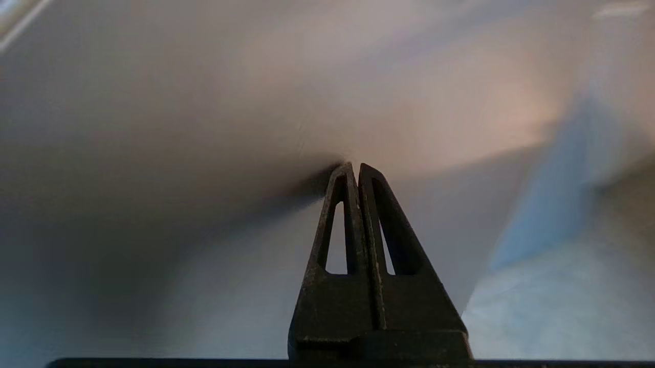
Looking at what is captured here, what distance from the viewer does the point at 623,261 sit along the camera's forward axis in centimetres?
91.4

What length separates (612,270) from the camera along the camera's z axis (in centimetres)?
91.9

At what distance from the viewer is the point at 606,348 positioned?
0.84 metres

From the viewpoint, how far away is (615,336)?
33.46 inches

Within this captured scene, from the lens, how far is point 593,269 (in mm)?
941
